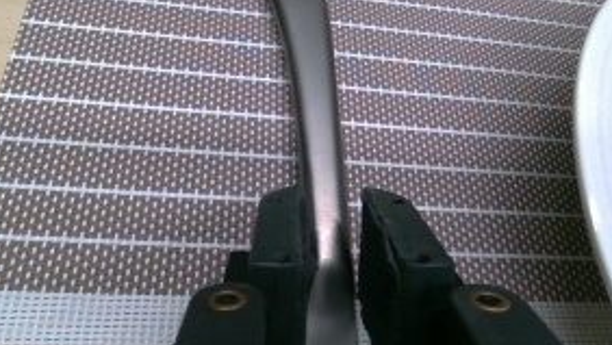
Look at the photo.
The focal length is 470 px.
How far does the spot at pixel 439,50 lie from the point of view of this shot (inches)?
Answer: Approximately 6.2 in.
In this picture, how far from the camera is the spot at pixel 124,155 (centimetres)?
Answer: It's roughly 11.7 cm from the lens.
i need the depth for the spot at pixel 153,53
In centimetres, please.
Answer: It's about 13.4 cm away.
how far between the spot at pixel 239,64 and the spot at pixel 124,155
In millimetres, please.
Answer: I get 43 mm.
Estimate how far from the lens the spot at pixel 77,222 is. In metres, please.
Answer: The spot at pixel 77,222 sits about 0.106 m away.
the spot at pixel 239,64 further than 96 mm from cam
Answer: Yes.
